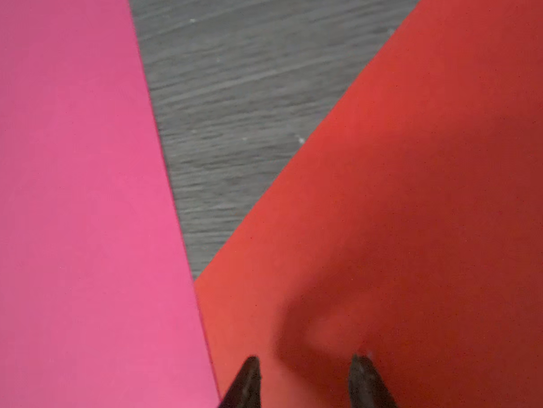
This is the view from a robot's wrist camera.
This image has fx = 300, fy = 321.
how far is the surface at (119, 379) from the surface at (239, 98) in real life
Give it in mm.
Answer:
My estimate is 118 mm.
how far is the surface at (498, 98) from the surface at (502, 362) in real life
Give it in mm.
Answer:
My estimate is 71 mm.
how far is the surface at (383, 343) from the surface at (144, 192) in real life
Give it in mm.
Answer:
My estimate is 105 mm.
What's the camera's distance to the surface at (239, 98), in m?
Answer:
0.113 m, roughly.
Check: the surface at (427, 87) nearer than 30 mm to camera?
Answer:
No.
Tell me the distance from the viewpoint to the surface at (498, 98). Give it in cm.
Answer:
Its depth is about 7.8 cm.
